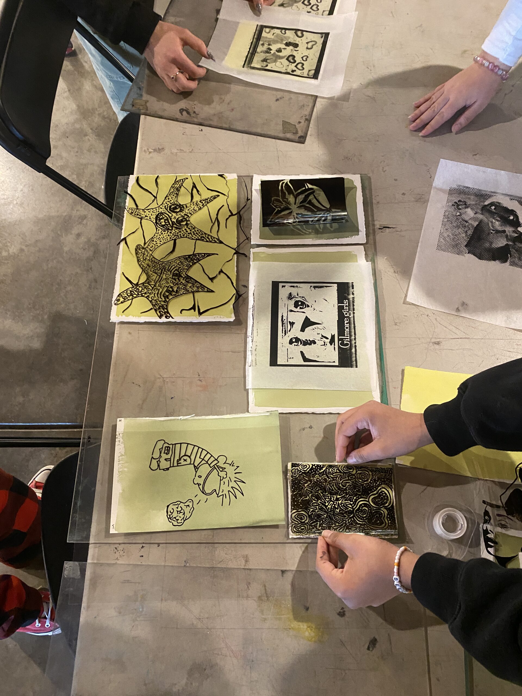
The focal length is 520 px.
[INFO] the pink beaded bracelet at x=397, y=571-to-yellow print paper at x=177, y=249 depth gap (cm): 21.1
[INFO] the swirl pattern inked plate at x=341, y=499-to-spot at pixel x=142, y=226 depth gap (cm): 15.6
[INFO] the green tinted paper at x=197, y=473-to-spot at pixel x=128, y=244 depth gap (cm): 13.0
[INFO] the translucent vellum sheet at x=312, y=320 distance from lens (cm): 79.0
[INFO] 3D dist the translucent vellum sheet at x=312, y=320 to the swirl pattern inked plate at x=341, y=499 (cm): 26.5
